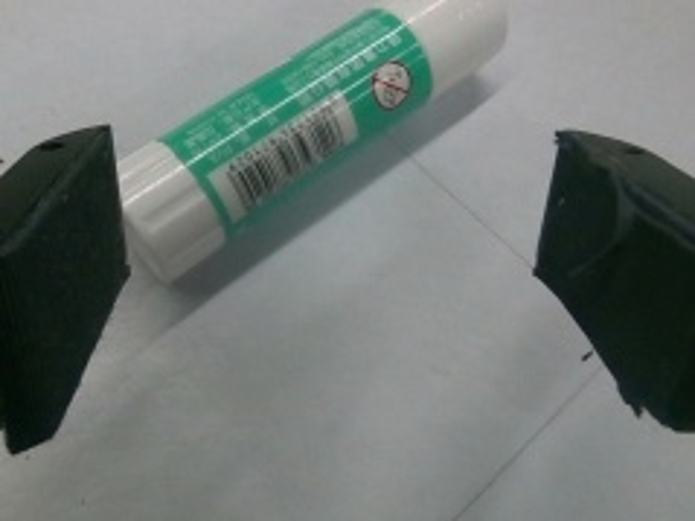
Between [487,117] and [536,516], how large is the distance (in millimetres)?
90

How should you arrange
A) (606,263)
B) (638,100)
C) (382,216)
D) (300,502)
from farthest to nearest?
(638,100)
(382,216)
(300,502)
(606,263)

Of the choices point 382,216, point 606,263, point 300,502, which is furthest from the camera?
point 382,216

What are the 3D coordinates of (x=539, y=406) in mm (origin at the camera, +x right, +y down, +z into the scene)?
(37, 28, 128)

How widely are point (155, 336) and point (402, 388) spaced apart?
51mm

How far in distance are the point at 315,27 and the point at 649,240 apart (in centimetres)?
11.2

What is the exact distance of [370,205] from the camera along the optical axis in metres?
0.144

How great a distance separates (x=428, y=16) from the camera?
137 millimetres

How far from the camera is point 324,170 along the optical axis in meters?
0.132

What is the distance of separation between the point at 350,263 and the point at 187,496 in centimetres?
5.7

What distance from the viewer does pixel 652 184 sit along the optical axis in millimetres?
88

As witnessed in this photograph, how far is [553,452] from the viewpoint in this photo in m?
0.125

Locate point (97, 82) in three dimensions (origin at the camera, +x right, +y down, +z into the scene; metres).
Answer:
(-0.064, -0.045, 0.154)

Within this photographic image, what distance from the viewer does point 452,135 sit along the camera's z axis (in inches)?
6.08

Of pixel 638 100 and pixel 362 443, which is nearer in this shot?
pixel 362 443

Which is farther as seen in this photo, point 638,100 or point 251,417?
point 638,100

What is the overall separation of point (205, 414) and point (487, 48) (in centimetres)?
10.1

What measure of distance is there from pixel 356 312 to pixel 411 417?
0.023 metres

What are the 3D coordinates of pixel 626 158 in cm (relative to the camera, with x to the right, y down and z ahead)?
(4.1, -1.5, 9.6)

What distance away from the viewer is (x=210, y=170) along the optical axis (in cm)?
11.7

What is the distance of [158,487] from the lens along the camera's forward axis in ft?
0.379

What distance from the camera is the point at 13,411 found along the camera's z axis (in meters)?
0.076

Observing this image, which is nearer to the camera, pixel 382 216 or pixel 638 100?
pixel 382 216
